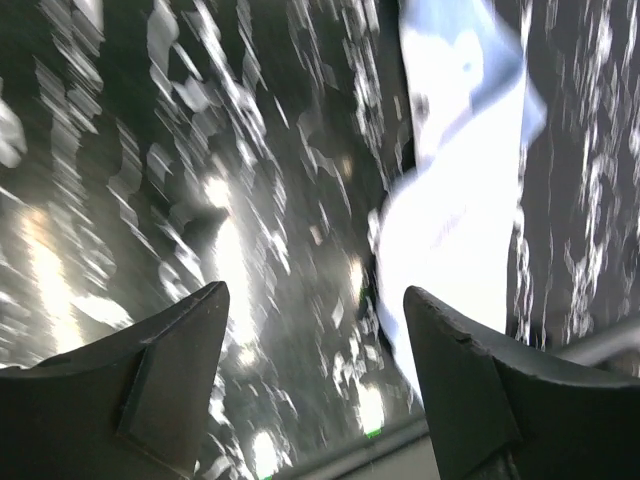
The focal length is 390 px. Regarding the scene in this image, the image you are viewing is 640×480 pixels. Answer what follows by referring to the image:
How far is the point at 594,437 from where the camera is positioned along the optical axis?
0.171 ft

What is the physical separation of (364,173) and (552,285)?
29.5cm

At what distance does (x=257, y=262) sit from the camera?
29.0cm

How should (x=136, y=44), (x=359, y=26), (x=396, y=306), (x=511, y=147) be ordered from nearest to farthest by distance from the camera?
(x=136, y=44), (x=359, y=26), (x=396, y=306), (x=511, y=147)

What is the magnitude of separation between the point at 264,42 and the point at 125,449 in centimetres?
26.1

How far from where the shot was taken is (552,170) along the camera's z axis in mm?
419

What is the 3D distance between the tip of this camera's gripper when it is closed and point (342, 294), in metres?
0.182

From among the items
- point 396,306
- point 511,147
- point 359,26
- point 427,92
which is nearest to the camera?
point 359,26

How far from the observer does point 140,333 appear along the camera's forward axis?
0.091 meters

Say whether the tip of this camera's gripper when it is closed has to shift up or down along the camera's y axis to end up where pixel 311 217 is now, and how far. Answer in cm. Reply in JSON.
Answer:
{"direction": "up", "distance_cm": 4.0}

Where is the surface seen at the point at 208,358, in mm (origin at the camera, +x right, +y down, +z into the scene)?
(-35, 36, 122)

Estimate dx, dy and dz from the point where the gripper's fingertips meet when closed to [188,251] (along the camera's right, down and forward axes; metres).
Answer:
(-0.089, -0.014, 0.118)

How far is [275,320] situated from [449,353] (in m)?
0.221

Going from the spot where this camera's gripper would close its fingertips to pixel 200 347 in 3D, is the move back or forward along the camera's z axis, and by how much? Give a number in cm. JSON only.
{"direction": "back", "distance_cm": 3.7}

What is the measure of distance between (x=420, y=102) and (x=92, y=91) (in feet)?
0.787

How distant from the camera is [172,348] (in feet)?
0.298

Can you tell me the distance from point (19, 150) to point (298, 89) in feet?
0.578

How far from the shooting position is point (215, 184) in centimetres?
26.7

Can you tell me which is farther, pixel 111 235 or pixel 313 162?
pixel 313 162

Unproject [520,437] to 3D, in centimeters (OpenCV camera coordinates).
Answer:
(3.3, 3.2, 6.4)

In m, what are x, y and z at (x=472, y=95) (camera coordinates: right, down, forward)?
(0.133, -0.131, 0.342)

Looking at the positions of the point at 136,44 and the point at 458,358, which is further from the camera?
the point at 136,44

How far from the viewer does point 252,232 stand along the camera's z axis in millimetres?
285

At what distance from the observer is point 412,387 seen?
0.385 metres

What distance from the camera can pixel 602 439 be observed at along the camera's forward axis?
0.051 meters

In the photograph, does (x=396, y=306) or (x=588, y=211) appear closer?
(x=396, y=306)

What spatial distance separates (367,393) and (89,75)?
32.6 cm
